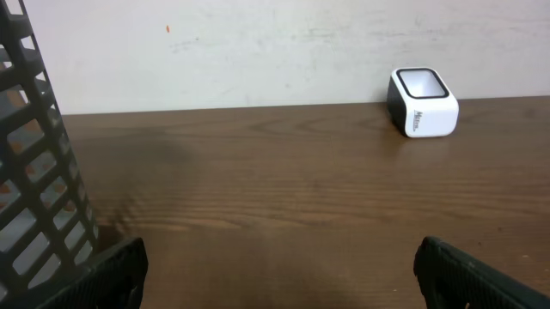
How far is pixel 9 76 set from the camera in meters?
0.156

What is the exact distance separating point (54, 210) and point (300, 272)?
0.676ft

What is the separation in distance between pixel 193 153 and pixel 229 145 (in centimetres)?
5.9

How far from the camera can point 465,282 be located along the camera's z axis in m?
0.072

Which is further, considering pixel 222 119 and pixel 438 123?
pixel 222 119

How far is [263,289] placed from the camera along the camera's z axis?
0.830ft

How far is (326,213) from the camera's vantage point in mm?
332

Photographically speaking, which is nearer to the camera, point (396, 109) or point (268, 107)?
point (396, 109)

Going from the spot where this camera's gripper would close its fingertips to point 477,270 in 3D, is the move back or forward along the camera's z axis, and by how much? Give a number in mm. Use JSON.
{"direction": "back", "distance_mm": 26}

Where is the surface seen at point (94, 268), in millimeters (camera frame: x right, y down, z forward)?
(-46, 29, 70)

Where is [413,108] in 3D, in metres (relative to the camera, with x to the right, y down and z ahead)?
(0.214, -0.073, 0.436)

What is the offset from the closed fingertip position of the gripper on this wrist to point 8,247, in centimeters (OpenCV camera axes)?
(-15.3, 2.0, 6.4)

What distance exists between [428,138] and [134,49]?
1.873ft

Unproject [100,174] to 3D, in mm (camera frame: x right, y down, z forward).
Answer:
(-264, 30, 413)

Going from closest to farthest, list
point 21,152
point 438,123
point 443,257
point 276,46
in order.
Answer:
point 443,257 → point 21,152 → point 438,123 → point 276,46

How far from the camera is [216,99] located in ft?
1.972

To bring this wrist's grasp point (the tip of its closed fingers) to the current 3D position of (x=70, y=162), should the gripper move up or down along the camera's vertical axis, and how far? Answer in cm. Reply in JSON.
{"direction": "up", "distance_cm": 2.8}

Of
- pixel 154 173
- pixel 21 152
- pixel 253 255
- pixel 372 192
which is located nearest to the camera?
pixel 21 152

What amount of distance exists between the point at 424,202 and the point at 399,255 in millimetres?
96

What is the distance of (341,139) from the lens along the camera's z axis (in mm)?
476

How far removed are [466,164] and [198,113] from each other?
488 millimetres

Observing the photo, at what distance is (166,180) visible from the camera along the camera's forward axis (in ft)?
1.296

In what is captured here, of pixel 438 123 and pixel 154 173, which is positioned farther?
pixel 438 123

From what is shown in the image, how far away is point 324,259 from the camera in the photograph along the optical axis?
0.912ft

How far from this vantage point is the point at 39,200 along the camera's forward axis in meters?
0.178

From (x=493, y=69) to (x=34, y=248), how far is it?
2.547 feet

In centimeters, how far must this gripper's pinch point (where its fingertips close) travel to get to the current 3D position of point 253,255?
20.3
